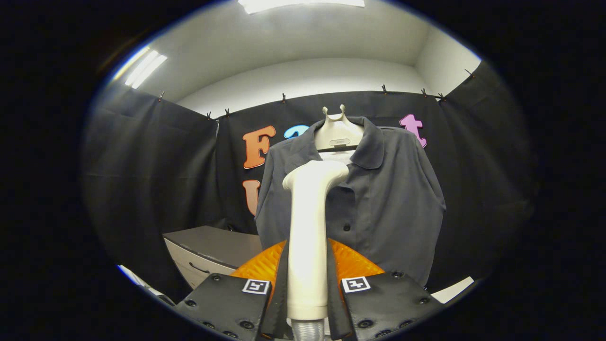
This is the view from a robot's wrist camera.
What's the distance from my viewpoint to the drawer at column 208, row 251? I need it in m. 0.403 metres
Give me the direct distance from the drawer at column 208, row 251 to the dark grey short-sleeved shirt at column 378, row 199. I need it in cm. 56.4 centimetres
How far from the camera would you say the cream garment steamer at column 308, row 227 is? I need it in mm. 116 millimetres
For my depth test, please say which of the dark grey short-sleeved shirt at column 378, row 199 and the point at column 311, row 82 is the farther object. the point at column 311, row 82
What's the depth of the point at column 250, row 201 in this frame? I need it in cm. 107.8 centimetres
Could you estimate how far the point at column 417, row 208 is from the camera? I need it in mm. 254 millimetres
